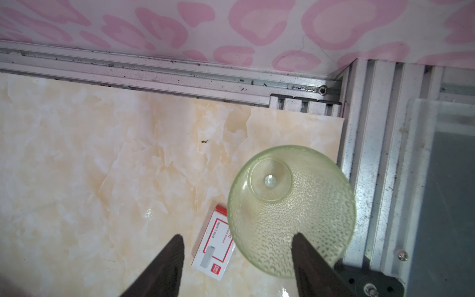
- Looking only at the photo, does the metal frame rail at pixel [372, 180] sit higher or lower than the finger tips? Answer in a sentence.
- In the photo, the metal frame rail at pixel [372, 180] appears higher than the finger tips.
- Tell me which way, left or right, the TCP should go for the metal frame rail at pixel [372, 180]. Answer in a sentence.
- With the gripper as reference, the metal frame rail at pixel [372, 180] sits to the right.
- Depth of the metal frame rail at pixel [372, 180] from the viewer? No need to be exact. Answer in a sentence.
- Measured from the camera, the metal frame rail at pixel [372, 180] is 189 mm away.
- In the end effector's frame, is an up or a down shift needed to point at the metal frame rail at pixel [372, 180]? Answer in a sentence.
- In gripper coordinates, the vertical direction toward the metal frame rail at pixel [372, 180] is down.
